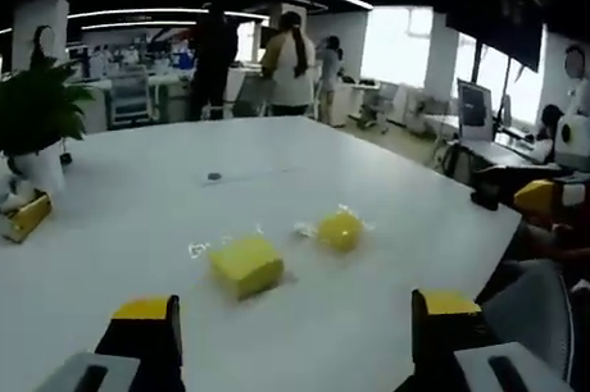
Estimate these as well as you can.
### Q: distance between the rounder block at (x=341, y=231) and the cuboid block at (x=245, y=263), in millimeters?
181 millimeters.

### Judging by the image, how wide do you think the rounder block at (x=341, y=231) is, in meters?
0.075 meters.

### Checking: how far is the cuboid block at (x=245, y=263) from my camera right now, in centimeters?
35.0 centimeters.

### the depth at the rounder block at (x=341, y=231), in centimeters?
45.4 centimeters.

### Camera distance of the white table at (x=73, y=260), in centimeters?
31.8 centimeters.

